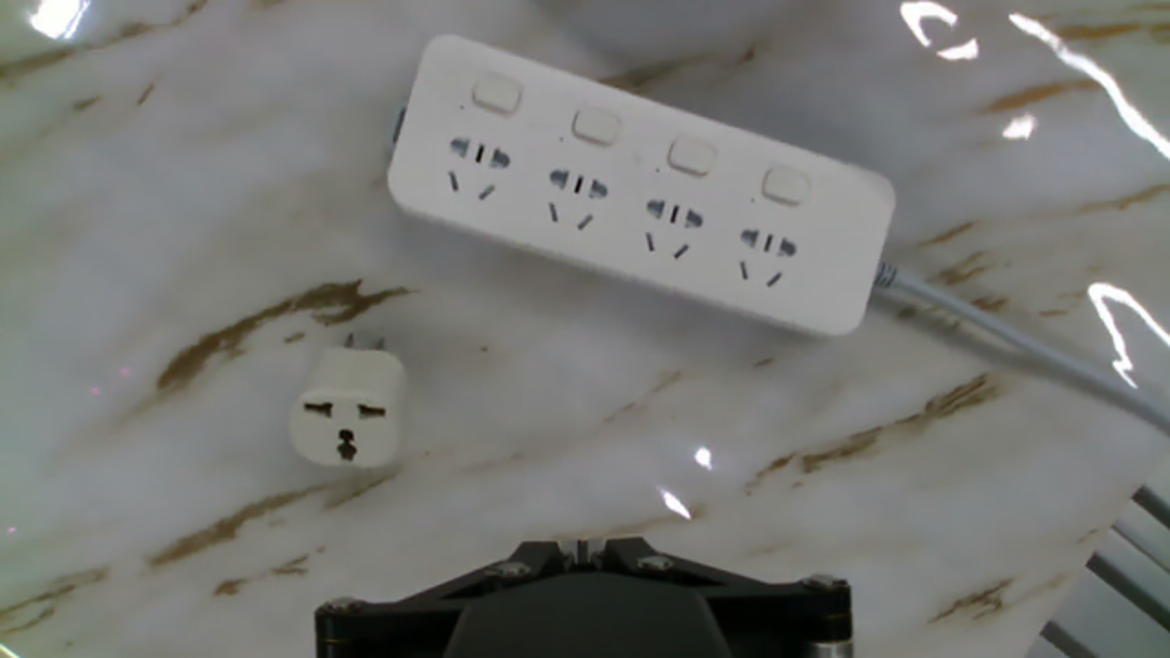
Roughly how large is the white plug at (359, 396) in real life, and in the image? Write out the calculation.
True span: about 4.9 cm
Opposite edges: (329, 465), (380, 351)
Span in the image = sqrt((380 - 329)^2 + (465 - 351)^2) = 125 px
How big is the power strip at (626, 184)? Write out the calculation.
True span: about 20.7 cm
Opposite edges: (405, 116), (878, 263)
Span in the image = sqrt((878 - 405)^2 + (263 - 116)^2) = 495 px
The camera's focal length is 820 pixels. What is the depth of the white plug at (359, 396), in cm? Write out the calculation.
Distance from the camera = focal length * true span / span in the image = 820 * 4.9 / 125 = 32.1 cm
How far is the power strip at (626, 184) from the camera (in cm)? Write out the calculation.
Distance from the camera = focal length * true span / span in the image = 820 * 20.7 / 495 = 34.3 cm
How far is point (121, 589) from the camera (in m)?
0.347
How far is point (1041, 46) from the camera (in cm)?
39.4
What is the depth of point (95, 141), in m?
0.346
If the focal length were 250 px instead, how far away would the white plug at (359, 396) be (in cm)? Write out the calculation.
Distance from the camera = focal length * true span / span in the image = 250 * 4.9 / 125 = 9.8 cm
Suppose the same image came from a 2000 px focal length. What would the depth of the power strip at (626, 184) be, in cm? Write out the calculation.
Distance from the camera = focal length * true span / span in the image = 2000 * 20.7 / 495 = 83.6 cm
